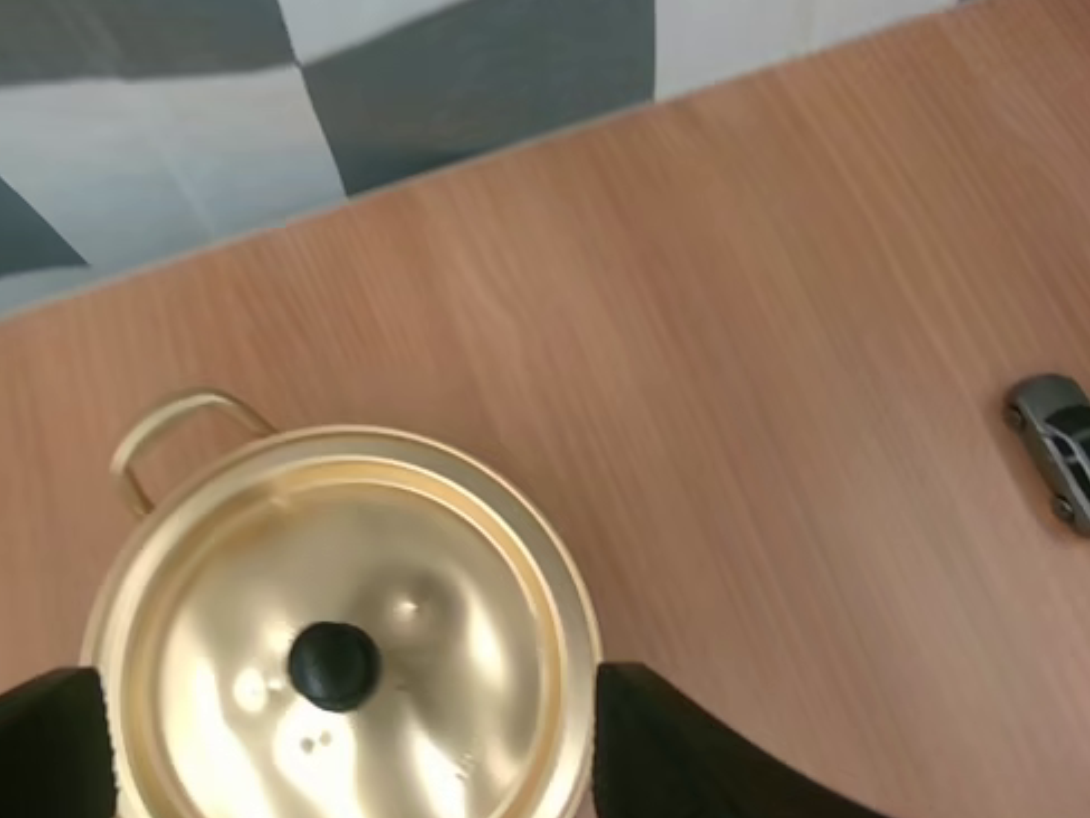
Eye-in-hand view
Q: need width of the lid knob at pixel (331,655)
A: 2.8 cm.
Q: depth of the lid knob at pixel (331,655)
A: 25.5 cm.
